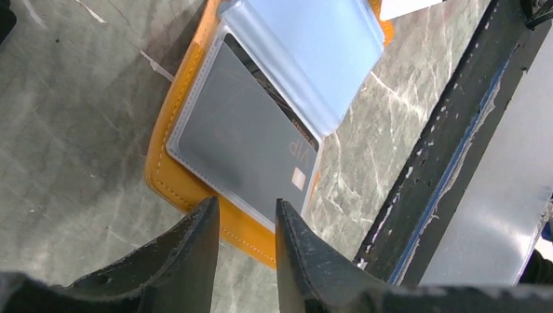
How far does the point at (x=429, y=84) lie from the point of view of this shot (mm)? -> 305
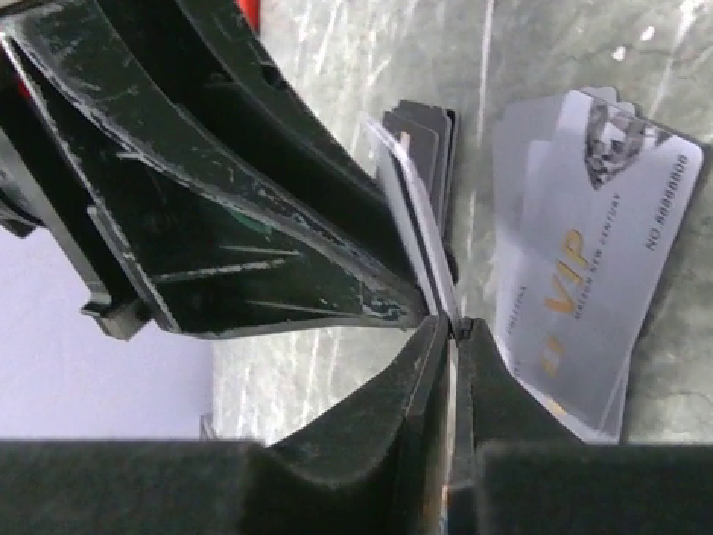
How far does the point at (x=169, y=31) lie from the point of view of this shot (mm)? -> 201
